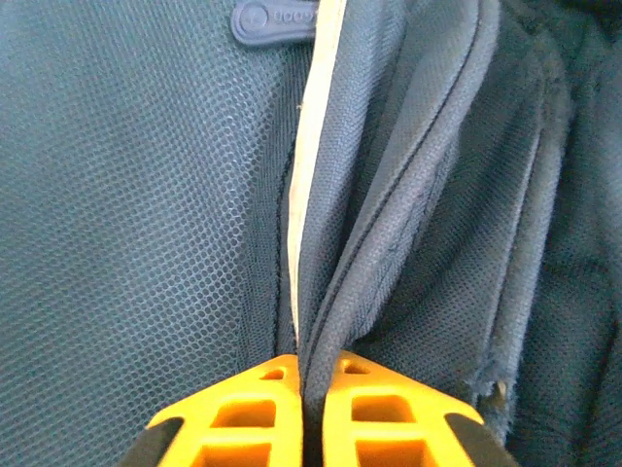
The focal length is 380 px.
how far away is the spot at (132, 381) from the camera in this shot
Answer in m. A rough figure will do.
0.10 m, roughly.
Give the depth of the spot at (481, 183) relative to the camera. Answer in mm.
102 mm from the camera.
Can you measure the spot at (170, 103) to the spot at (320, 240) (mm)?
The distance is about 66 mm.
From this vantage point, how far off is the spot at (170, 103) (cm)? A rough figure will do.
11 cm.
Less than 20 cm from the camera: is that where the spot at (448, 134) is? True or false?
true
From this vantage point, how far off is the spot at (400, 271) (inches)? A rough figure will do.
I'd estimate 4 in.
